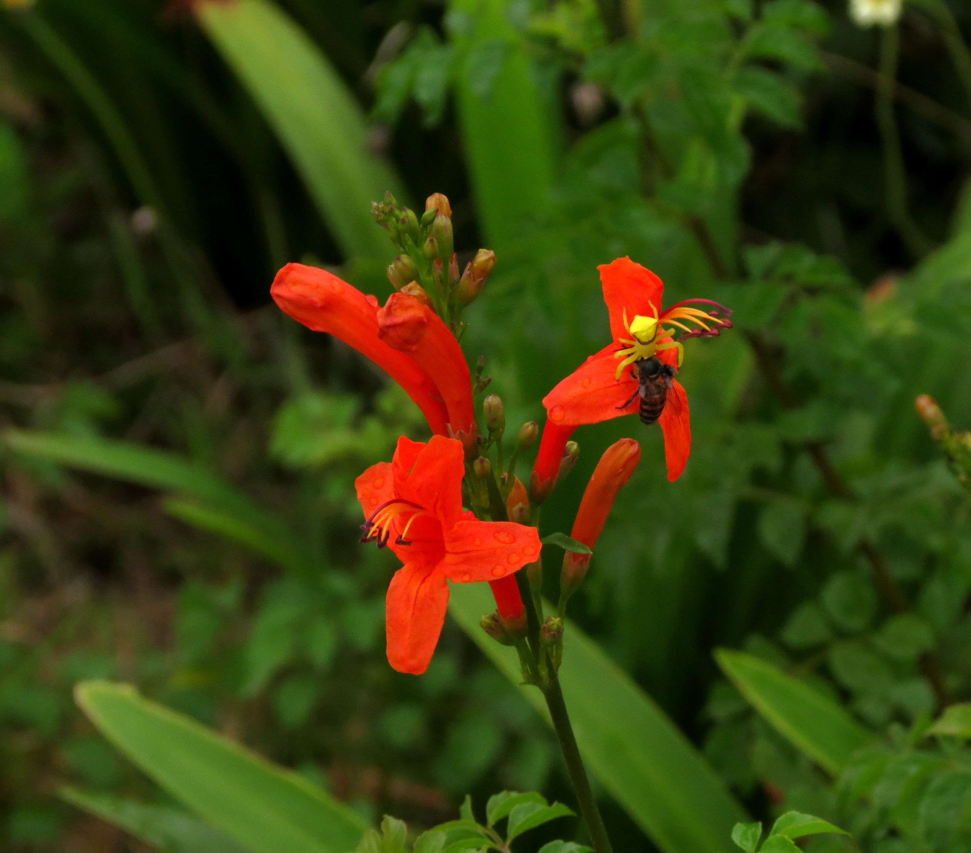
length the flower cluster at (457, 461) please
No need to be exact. 8 centimeters.
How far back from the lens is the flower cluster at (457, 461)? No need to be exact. 23 centimeters.
